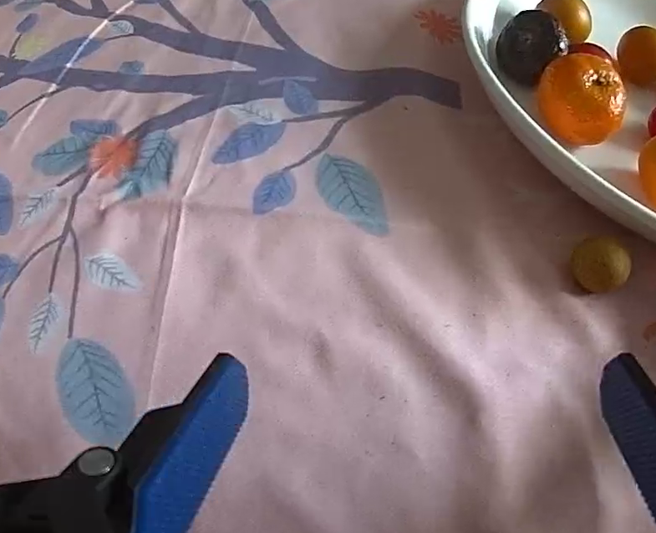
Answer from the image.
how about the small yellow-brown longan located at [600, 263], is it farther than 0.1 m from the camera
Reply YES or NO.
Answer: YES
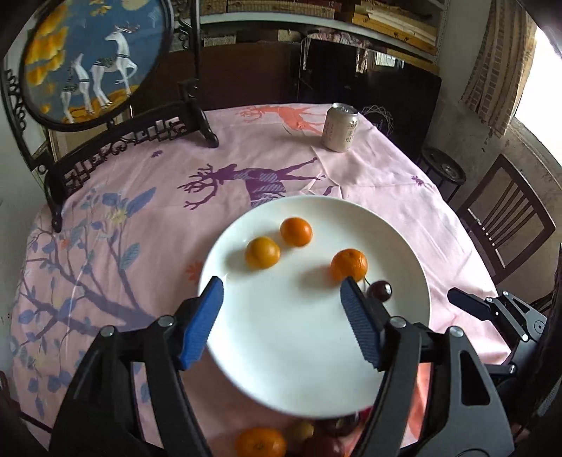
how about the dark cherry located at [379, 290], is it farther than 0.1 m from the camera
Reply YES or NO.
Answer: YES
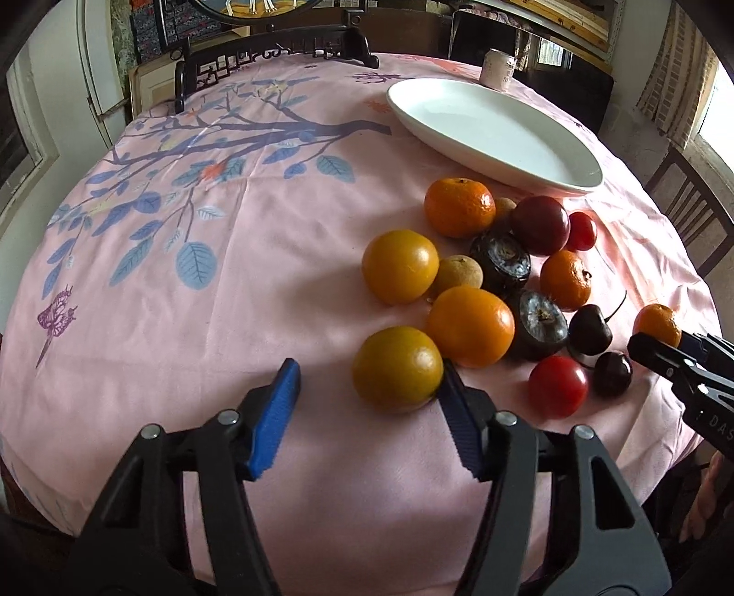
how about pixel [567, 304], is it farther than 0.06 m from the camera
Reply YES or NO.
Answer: YES
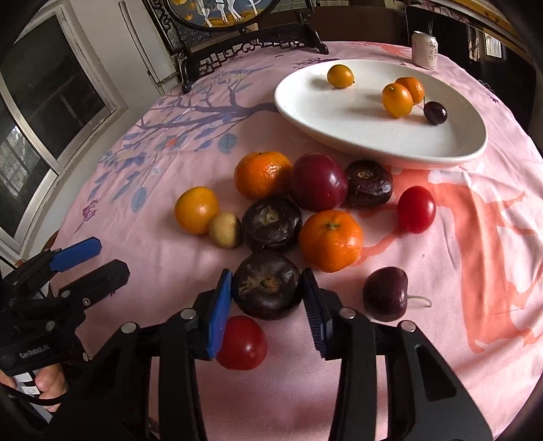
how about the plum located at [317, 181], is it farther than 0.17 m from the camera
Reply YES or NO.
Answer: NO
